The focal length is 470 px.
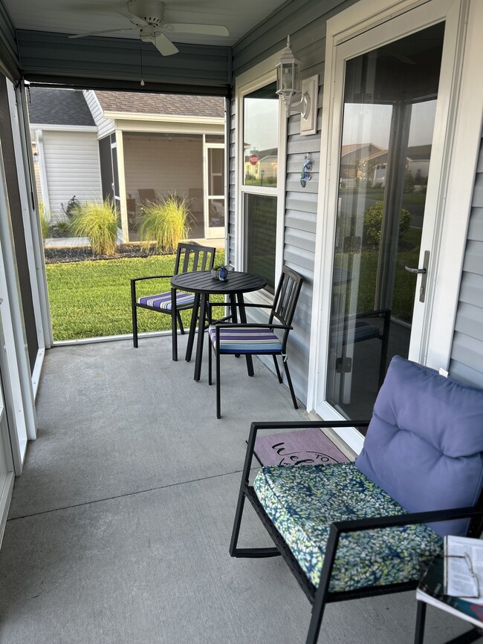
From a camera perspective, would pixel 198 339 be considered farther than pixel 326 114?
Yes

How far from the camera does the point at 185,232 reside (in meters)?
8.29

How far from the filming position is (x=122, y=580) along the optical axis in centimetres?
182

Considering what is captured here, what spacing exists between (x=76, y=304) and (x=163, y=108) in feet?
15.0

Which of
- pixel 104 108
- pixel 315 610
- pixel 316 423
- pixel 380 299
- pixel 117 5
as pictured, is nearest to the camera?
pixel 315 610

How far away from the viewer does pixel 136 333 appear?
4305mm

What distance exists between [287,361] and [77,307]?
3.19 metres

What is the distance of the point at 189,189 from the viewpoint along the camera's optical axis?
9500 millimetres

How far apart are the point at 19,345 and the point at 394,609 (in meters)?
2.13

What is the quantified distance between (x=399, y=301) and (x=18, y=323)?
6.54 ft

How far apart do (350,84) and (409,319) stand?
1289 millimetres

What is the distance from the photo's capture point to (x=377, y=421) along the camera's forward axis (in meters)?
1.84

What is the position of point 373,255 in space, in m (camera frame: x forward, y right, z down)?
(2.38, 0.66, -0.34)

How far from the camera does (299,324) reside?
10.9 feet

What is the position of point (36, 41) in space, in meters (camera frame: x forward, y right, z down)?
(3.62, -1.58, -2.15)

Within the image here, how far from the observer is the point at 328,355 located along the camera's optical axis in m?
2.94

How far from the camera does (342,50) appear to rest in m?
2.47

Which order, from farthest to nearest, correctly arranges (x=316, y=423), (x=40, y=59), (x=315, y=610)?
(x=40, y=59), (x=316, y=423), (x=315, y=610)

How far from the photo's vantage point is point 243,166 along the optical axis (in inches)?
167

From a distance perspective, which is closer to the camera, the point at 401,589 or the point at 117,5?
the point at 401,589

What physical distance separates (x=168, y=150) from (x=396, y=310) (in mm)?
8043

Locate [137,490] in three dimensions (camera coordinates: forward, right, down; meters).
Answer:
(2.35, -0.52, 0.84)

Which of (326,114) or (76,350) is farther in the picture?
(76,350)
